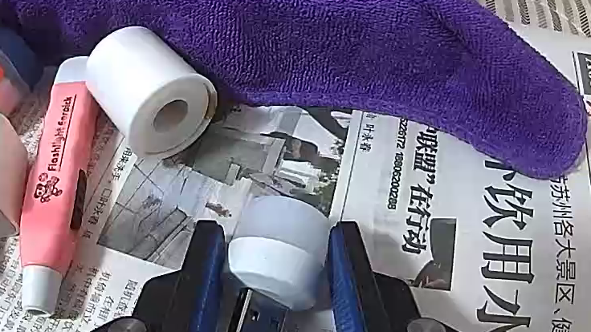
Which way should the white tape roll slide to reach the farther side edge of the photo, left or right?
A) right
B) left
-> A
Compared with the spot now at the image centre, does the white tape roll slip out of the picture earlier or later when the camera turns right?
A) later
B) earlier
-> B
